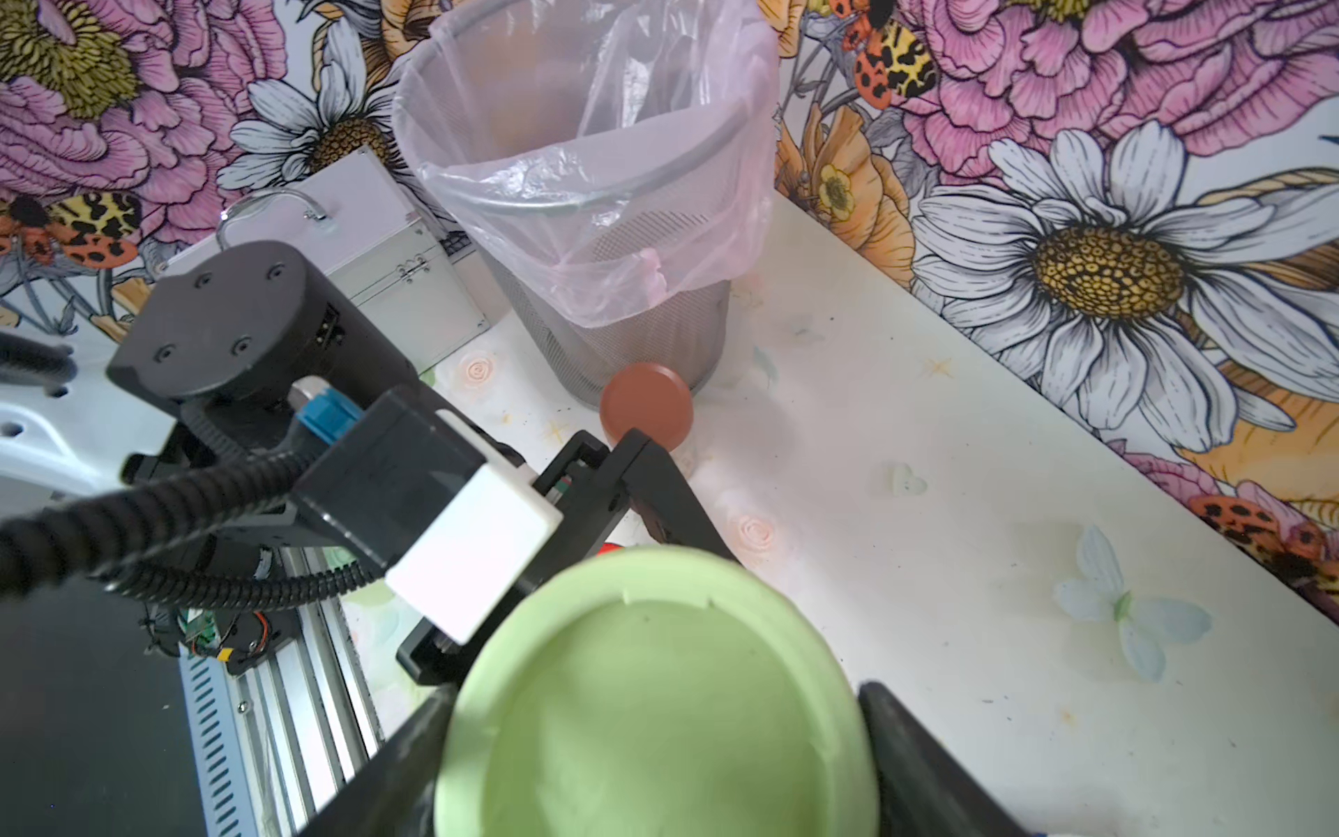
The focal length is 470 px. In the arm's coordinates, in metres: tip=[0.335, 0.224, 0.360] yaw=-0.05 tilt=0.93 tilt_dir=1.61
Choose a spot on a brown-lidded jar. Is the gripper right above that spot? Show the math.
Brown-lidded jar: at (645, 405)
Going straight down, the gripper lands at: (660, 705)
Error right in the picture ≈ -0.042 m
Error up in the picture ≈ 0.207 m
Picture right, in the arm's axes = (cos(yaw), sin(yaw)) = (cos(-0.05), sin(-0.05)) = (0.999, -0.050)
Picture up, in the arm's axes = (-sin(yaw), cos(yaw)) = (0.050, 0.999)
Move = error right * picture right + error up * picture up = -0.042 * (0.999, -0.050) + 0.207 * (0.050, 0.999) = (-0.032, 0.209) m
Goal = tip + move = (0.335, 0.224) + (-0.032, 0.209) = (0.303, 0.433) m
Length of the move = sqrt((-0.032)^2 + 0.209^2) = 0.211 m
Lined up (within 0.02 m)? 0.211 >= 0.02, so no
